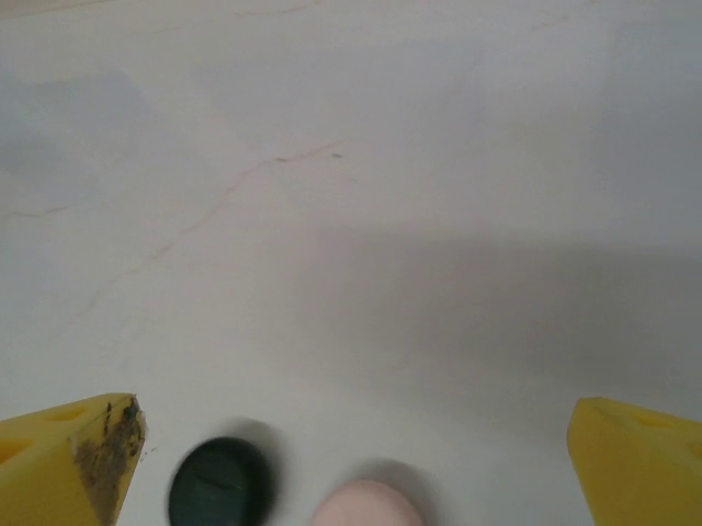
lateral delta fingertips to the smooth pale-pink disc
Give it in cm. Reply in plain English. Approximately 0.6 cm to the right.
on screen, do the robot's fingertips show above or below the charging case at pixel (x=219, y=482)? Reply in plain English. The robot's fingertips appear above the charging case at pixel (x=219, y=482) in the frame.
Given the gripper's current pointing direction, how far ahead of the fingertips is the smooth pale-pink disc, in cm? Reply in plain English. The smooth pale-pink disc: 3.8 cm.
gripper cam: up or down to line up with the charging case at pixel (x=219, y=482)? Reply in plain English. It has to go down to point at the charging case.
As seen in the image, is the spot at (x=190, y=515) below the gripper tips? Yes.
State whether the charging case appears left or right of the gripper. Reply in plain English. Hmm, left.
